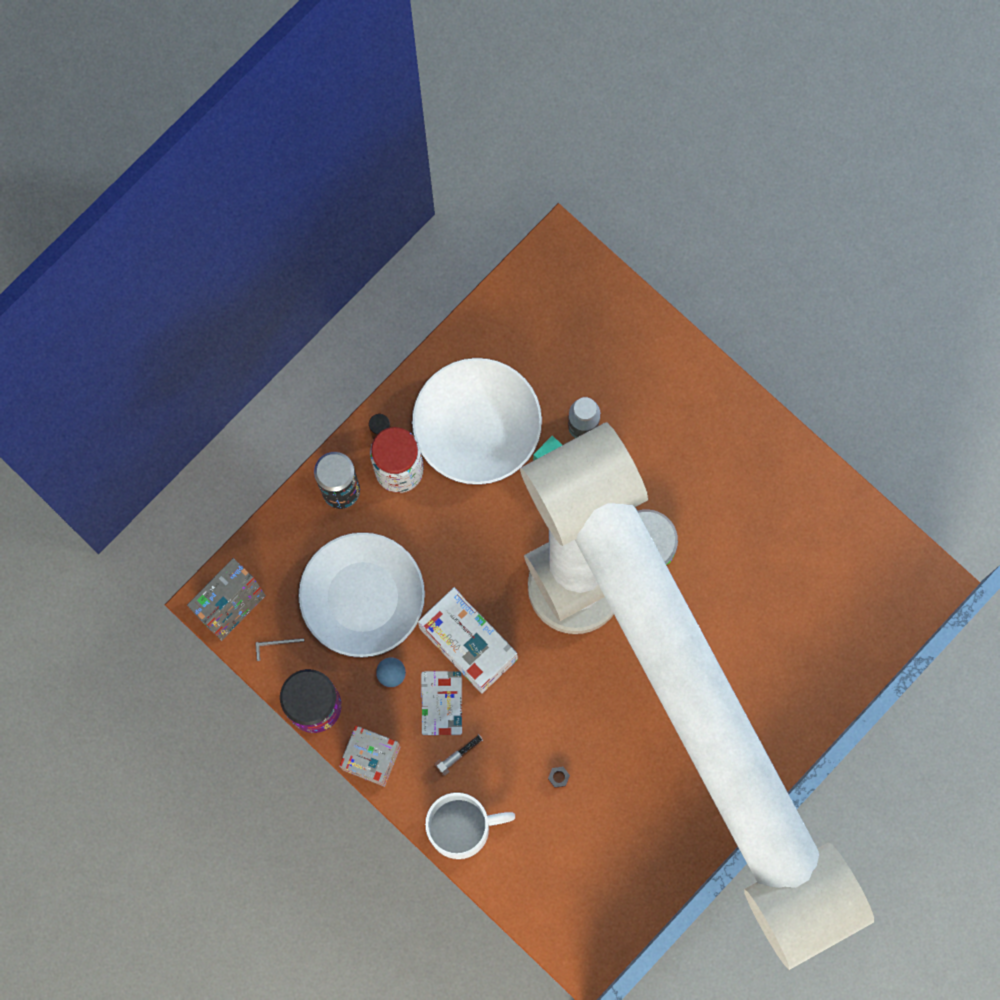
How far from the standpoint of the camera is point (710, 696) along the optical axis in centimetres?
263.1

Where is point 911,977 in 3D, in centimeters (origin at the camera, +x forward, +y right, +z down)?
(389.8, 65.8, 76.4)

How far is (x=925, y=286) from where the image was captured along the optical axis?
13.507 ft

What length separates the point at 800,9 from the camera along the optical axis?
421.4 centimetres

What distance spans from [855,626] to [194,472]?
1266 millimetres

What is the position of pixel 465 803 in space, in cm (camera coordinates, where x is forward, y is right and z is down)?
(326.9, -4.6, 40.7)

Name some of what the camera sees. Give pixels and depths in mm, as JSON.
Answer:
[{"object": "mug", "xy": [460, 825], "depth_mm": 3263}, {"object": "bolt", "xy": [456, 756], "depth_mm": 3270}]

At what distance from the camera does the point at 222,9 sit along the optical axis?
4.22 meters

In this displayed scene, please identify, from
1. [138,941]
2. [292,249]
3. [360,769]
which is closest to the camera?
[360,769]

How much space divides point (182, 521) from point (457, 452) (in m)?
0.84

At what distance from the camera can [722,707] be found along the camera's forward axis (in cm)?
263.4

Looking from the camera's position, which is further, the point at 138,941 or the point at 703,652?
the point at 138,941

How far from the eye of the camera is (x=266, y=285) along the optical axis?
3673 millimetres

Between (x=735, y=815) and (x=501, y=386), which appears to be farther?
(x=501, y=386)

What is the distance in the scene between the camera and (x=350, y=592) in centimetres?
332.5

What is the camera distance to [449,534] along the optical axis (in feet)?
10.97

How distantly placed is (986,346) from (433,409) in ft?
3.87

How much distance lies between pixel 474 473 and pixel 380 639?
0.857 feet
